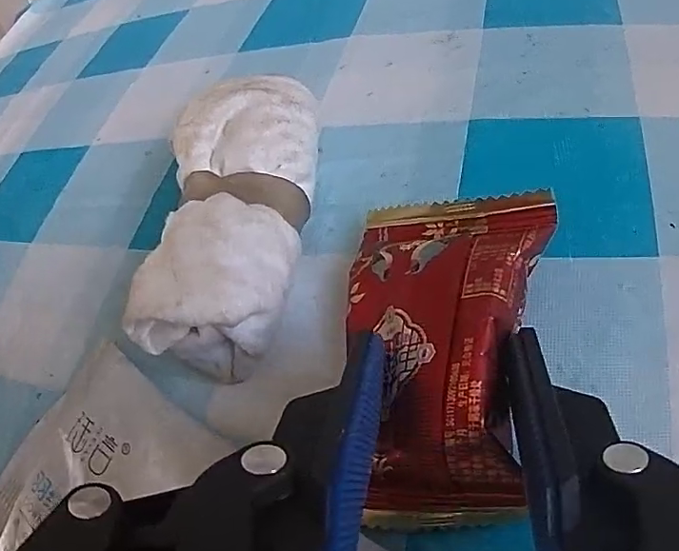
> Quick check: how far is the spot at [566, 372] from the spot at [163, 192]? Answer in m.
0.153
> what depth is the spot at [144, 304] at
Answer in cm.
13.5
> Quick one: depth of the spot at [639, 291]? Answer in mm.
133
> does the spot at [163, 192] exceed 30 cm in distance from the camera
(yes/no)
No
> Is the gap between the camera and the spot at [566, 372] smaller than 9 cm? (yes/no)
No
